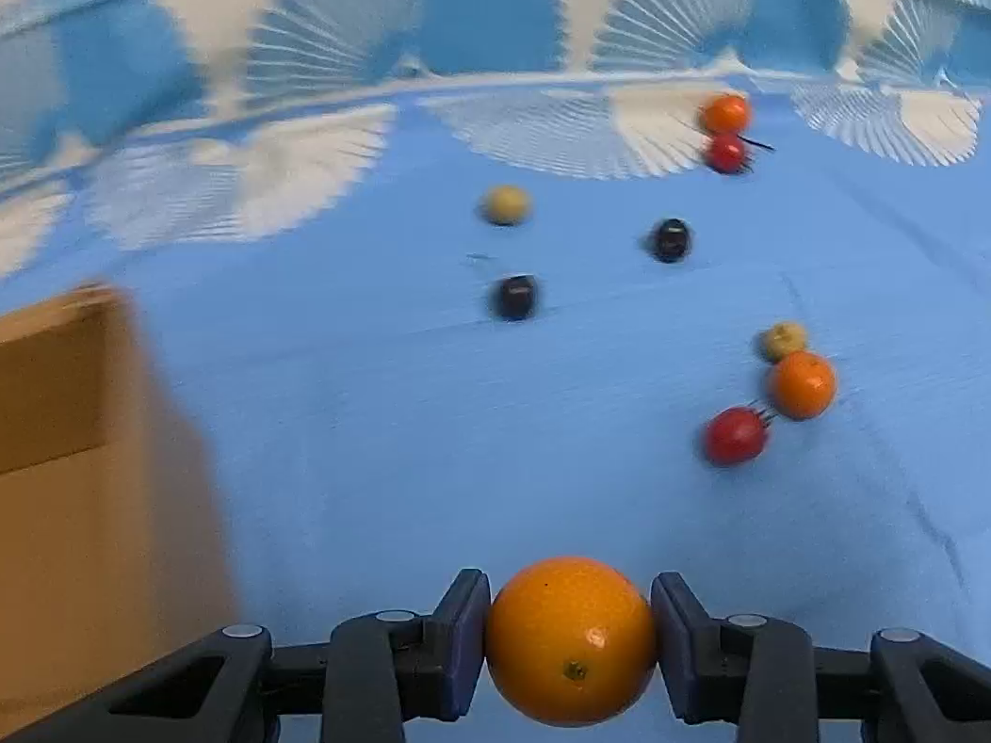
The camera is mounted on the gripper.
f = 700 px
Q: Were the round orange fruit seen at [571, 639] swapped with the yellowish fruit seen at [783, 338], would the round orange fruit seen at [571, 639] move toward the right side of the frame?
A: yes
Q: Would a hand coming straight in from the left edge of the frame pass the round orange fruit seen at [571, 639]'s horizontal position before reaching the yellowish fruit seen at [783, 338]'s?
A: yes
